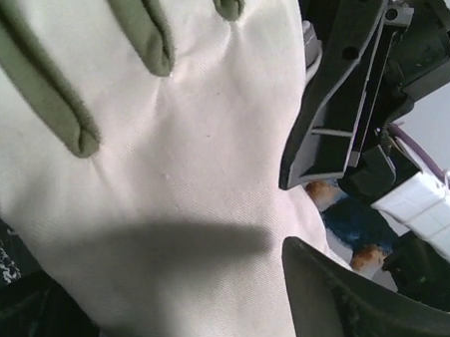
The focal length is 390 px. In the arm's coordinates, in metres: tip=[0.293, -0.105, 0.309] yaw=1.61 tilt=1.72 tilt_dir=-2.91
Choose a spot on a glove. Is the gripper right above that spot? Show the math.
Glove: at (187, 152)
Spot straight below the gripper: (196, 243)
Gap right in the picture ≈ -0.032 m
Gap up in the picture ≈ 0.001 m
Picture right, in the arm's axes = (cos(yaw), sin(yaw)) = (cos(1.61), sin(1.61)) = (-0.039, 0.999)
Picture up, in the arm's axes = (-sin(yaw), cos(yaw)) = (-0.999, -0.039)
Move = gap right * picture right + gap up * picture up = -0.032 * (-0.039, 0.999) + 0.001 * (-0.999, -0.039) = (0.000, -0.032) m
Goal = tip + move = (0.293, -0.105) + (0.000, -0.032) = (0.293, -0.137) m
Length of the move = sqrt(0.000^2 + (-0.032)^2) = 0.032 m
Lined up (within 0.02 m)? 0.032 >= 0.02, so no
